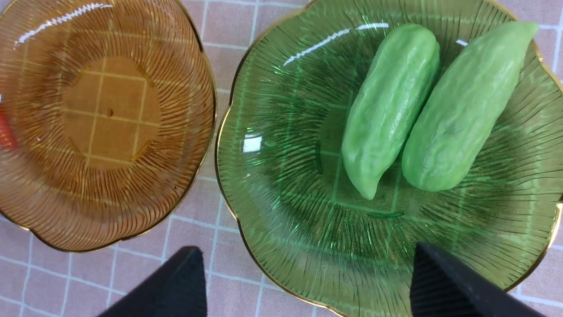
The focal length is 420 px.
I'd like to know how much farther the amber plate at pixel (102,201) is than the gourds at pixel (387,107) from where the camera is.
Around 4 inches
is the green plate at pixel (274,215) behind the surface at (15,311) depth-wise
No
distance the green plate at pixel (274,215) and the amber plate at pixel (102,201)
Around 7 inches
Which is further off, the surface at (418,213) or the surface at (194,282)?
The surface at (418,213)
